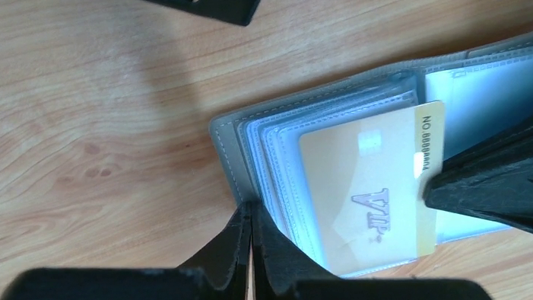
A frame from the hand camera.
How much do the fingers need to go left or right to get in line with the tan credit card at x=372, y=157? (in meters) 0.048 m to the right.
